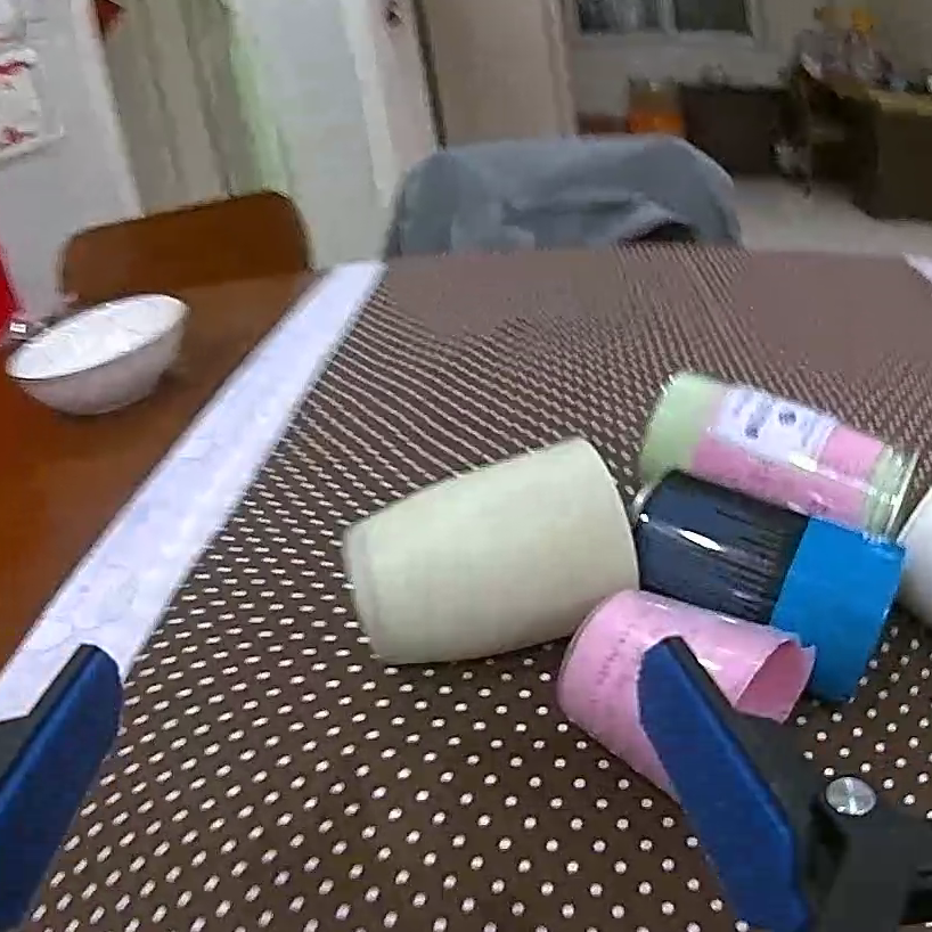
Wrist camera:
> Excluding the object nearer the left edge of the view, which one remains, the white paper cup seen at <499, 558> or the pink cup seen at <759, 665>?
the pink cup
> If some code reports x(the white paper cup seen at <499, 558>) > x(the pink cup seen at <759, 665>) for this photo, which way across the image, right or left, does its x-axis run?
left
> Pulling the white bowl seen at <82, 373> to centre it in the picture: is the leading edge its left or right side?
right
